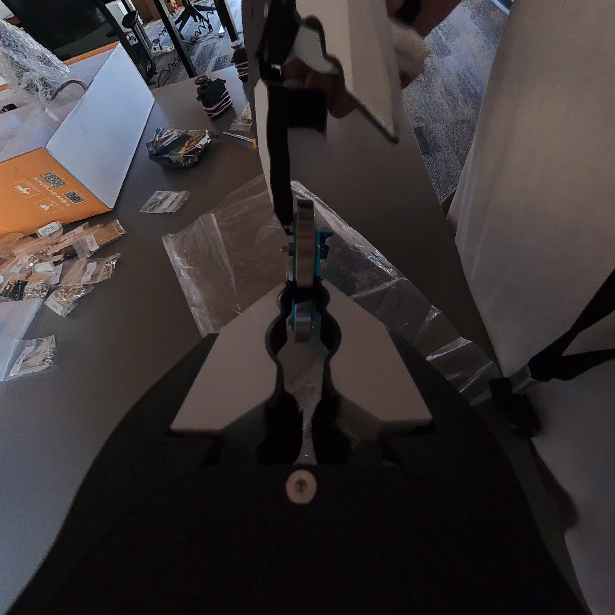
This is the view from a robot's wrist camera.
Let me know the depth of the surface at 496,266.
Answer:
About 0.177 metres.
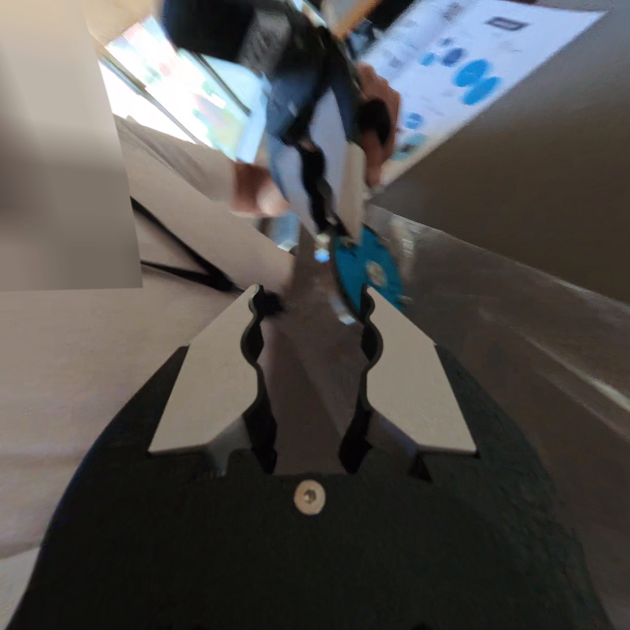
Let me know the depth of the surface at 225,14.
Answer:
About 0.158 metres.
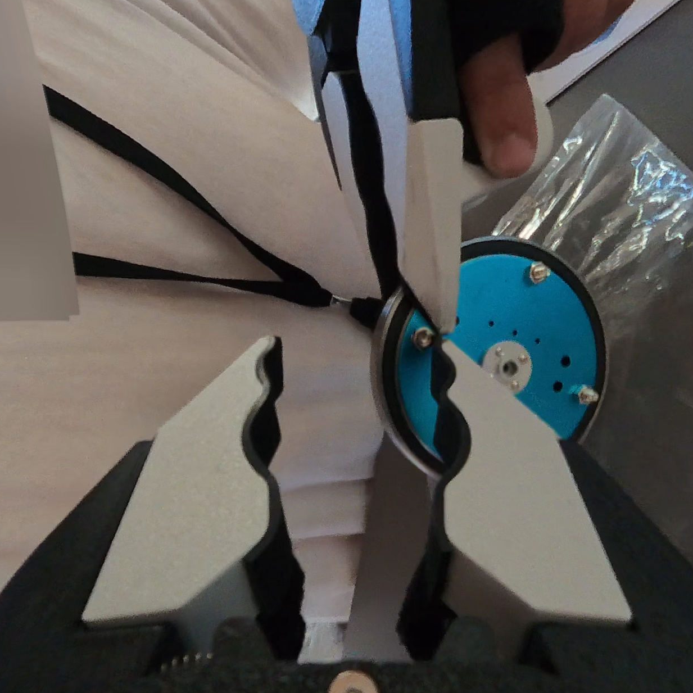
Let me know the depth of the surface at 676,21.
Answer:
About 0.203 metres.
